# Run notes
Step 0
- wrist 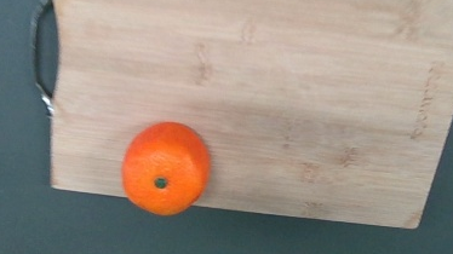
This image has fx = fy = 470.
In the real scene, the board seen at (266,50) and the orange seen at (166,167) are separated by 12.0 cm, point to point.
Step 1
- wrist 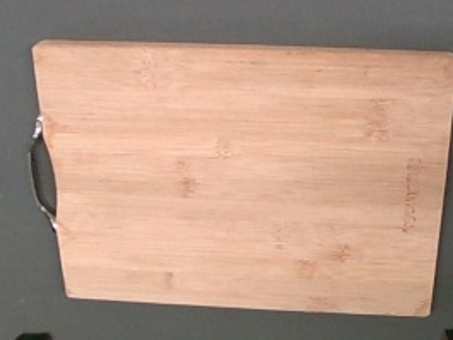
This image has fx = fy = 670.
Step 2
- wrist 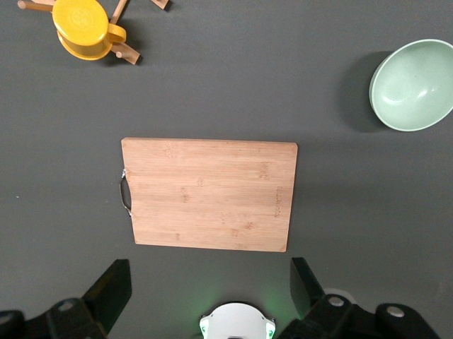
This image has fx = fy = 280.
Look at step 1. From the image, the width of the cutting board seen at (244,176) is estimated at 32.8 cm.
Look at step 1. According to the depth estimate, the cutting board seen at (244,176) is 54.8 cm from the camera.
